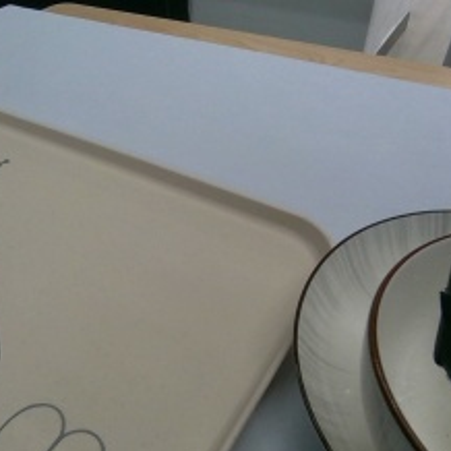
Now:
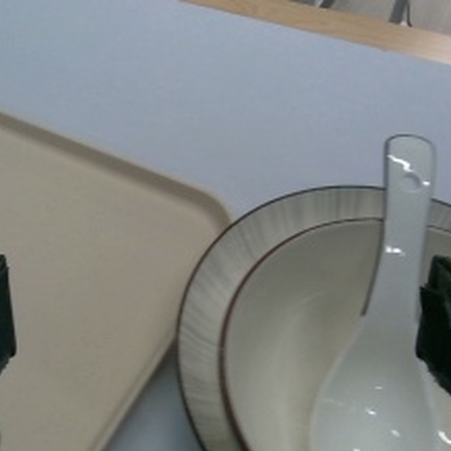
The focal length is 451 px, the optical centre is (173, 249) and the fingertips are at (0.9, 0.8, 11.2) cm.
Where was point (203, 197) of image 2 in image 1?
[298, 222]
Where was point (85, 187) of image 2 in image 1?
[176, 211]
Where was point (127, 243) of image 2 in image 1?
[223, 265]
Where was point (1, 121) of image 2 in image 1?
[91, 150]
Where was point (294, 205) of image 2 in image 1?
[399, 227]
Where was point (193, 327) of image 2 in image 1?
[310, 345]
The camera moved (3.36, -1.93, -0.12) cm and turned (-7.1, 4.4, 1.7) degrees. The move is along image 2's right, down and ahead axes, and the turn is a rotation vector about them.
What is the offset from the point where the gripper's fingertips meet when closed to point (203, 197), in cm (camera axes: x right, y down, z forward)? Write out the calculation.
Match in image 1: (298, 222)
Lens distortion: small
Corrected for the turn = (298, 222) rotated by (7.1, -4.4, -1.7) degrees = (261, 163)
Shift in x = 261 - 203 = 58 px
Pixels from centre = 261 - 173 = 88 px
Depth = (focal length * move right - pixels from centre * move ahead) / shift = (451 * 3.36 - 88 * (-0.12)) / 58 = (1515.36 - (-10.56)) / 58 = 1525.92 / 58 = 26.3 cm
Right of the camera = (x - centre x) * depth / focal length = (203 - 173) * 26.3 / 451 = 1.7 cm
Down from the camera = (y - centre y) * depth / focal length = (197 - 249) * 26.3 / 451 = -3.0 cm
Offset = (right, down, depth) - fingertips = (1.7, -3.0, 26.3) - (0.9, 0.8, 11.2) = (0.8, -3.8, 15.1) cm
Between the fingers? no
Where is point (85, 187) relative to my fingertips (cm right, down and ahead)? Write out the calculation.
Match in image 1: (176, 211)
Lens distortion: small
Corrected for the turn = (176, 211) rotated by (7.1, -4.4, -1.7) degrees = (139, 154)
Shift in x = 139 - 85 = 54 px
Pixels from centre = 139 - 173 = -34 px
Depth = (focal length * move right - pixels from centre * move ahead) / shift = (451 * 3.36 - (-34) * (-0.12)) / 54 = (1515.36 - 4.08) / 54 = 1511.28 / 54 = 28.0 cm
Right of the camera = (x - centre x) * depth / focal length = (85 - 173) * 28.0 / 451 = -5.5 cm
Down from the camera = (y - centre y) * depth / focal length = (187 - 249) * 28.0 / 451 = -3.8 cm
Offset = (right, down, depth) - fingertips = (-5.5, -3.8, 28.0) - (0.9, 0.8, 11.2) = (-6.4, -4.6, 16.8) cm
Between the fingers? no
